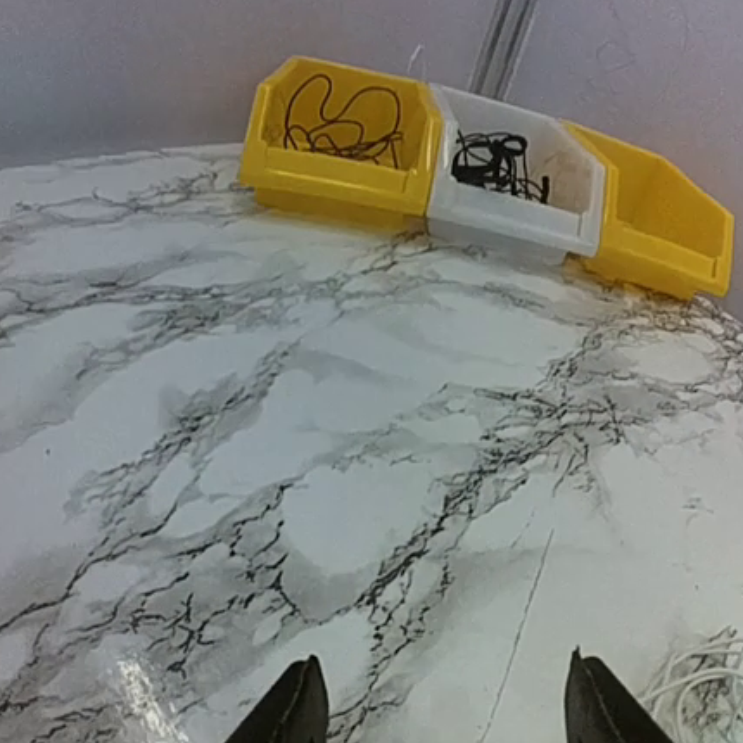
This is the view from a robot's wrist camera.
[request] If the gripper travels 43 cm the way it's pointing, do its fingertips stop short of the point level with the white bin near (462, 213)?
A. No B. Yes
[reply] A. No
[request] To bring the yellow plastic bin near (382, 192) into line with the stationary gripper, toward which side of the picture should it be moved?
A. right B. left
[reply] A. right
[request] gripper needs to avoid the white bin near (462, 213) — move left or right?
A. right B. left
[reply] B. left
